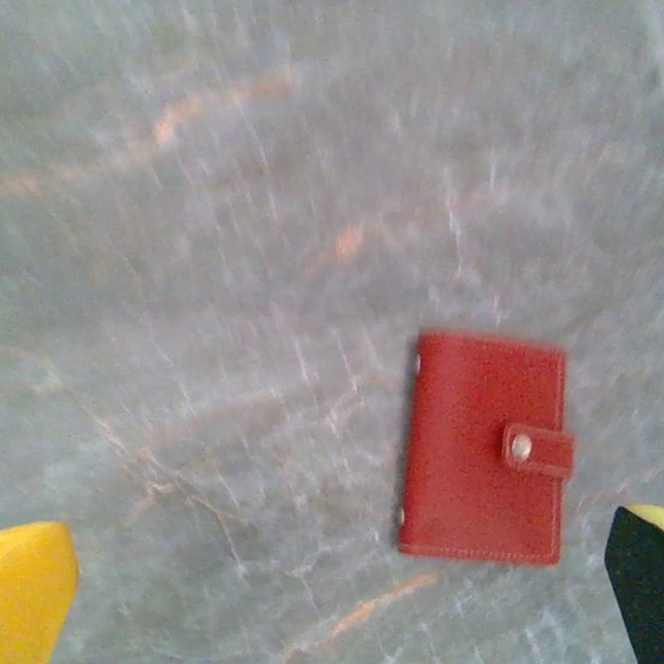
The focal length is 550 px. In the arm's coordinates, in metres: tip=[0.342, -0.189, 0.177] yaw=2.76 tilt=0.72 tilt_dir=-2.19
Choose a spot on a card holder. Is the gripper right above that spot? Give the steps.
Card holder: pixel (491, 446)
Going straight down, the gripper lands at: (271, 494)
Offset right in the picture ~ 0.101 m
Offset up in the picture ~ 0.021 m
Picture right, in the arm's axes = (cos(yaw), sin(yaw)) = (cos(2.76), sin(2.76)) = (-0.928, 0.372)
Picture up, in the arm's axes = (-sin(yaw), cos(yaw)) = (-0.372, -0.928)
Move = offset right * picture right + offset up * picture up = 0.101 * (-0.928, 0.372) + 0.021 * (-0.372, -0.928) = (-0.102, 0.018) m
Target = tip + move = (0.342, -0.189) + (-0.102, 0.018) = (0.240, -0.171) m
Length of the move = sqrt((-0.102)**2 + 0.018**2) = 0.104 m
Lined up (within 0.02 m)? 0.104 >= 0.02, so no
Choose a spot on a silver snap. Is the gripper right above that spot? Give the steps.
Silver snap: pixel (522, 446)
Going straight down, the gripper lands at: (271, 494)
Offset right in the picture ~ 0.114 m
Offset up in the picture ~ 0.021 m
Picture right, in the arm's axes = (cos(yaw), sin(yaw)) = (cos(2.76), sin(2.76)) = (-0.928, 0.372)
Picture up, in the arm's axes = (-sin(yaw), cos(yaw)) = (-0.372, -0.928)
Move = offset right * picture right + offset up * picture up = 0.114 * (-0.928, 0.372) + 0.021 * (-0.372, -0.928) = (-0.114, 0.023) m
Target = tip + move = (0.342, -0.189) + (-0.114, 0.023) = (0.228, -0.166) m
Length of the move = sqrt((-0.114)**2 + 0.023**2) = 0.116 m
Lined up (within 0.02 m)? 0.116 >= 0.02, so no
